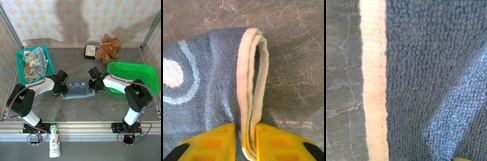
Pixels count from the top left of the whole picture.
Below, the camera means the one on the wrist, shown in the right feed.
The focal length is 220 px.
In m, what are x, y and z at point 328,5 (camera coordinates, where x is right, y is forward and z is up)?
(-0.027, 0.078, 0.026)

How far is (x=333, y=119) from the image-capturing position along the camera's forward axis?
0.090 meters

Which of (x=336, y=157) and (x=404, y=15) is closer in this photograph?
(x=404, y=15)

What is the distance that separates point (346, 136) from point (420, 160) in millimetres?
32

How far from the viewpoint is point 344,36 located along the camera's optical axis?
8.2 centimetres

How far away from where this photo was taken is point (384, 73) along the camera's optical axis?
0.263ft

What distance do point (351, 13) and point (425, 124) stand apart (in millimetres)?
50

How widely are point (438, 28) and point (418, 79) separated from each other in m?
0.019

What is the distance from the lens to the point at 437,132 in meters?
0.090

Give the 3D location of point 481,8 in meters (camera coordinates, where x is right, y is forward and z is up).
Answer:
(0.026, 0.076, 0.025)

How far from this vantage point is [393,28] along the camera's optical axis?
0.076 meters

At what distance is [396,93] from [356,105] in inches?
0.74

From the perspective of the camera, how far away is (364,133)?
0.094 meters

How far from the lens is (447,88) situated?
8.5cm

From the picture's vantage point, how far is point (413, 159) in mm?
90
